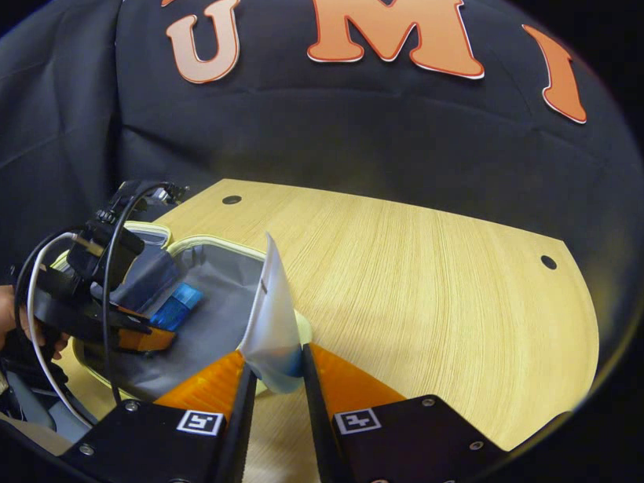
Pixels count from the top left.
Does pixel (442, 154) lie farther from the camera than pixel (375, 350)? True or false?
=> True
Find the distance between pixel (400, 82) and the camera. Reply in plain English.
=> The camera sees pixel (400, 82) at a depth of 40 cm.
Depth check: is pixel (485, 318) in front of pixel (485, 258) from the camera's point of view? True or false?
=> True
Is it more than 20 cm from the camera to pixel (301, 53)? True or false?
=> True
For this image, determine the depth of pixel (178, 262). Reply in plain English.
=> The camera is separated from pixel (178, 262) by 37 cm.
Find the real distance, not the image one, between pixel (178, 262) and pixel (485, 318). Reply in plain English.
=> The vector from pixel (178, 262) to pixel (485, 318) has a length of 52 cm.
How much distance lies between pixel (442, 154) and pixel (375, 350), point to point? Reply in plain English.
=> Pixel (375, 350) lies at a distance from pixel (442, 154) of about 46 cm.
Could you work out the distance between pixel (301, 53) and pixel (485, 258)? Reply in plain English.
=> The real-world distance between pixel (301, 53) and pixel (485, 258) is approximately 63 cm.
